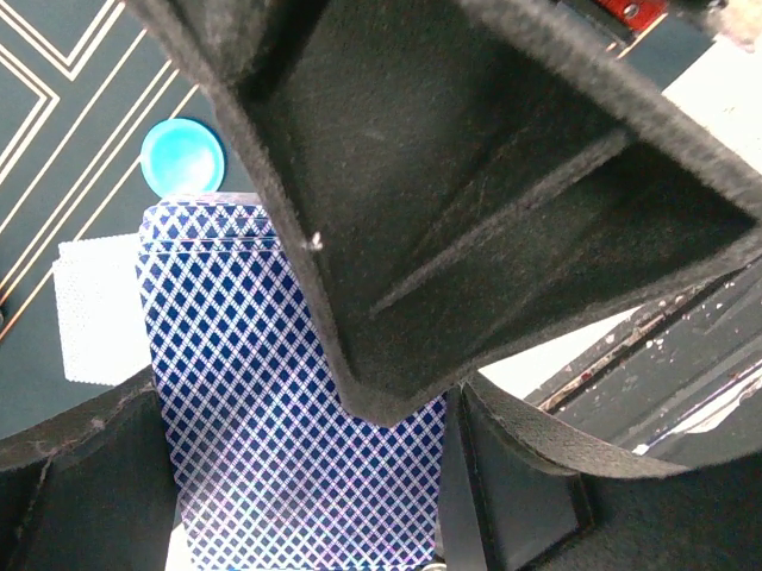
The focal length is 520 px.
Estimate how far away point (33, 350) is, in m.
0.36
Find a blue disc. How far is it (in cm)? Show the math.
Location: (180, 149)
Opposite edges: (140, 160), (223, 152)
Size in pixels = √((223 - 140)² + (160 - 152)²) = 83 px
True size ≈ 5.0 cm
Distance = focal length · true size / size in pixels = 520 · 5.0 / 83 = 31.3 cm
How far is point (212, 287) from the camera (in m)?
0.10
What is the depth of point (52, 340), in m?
0.35
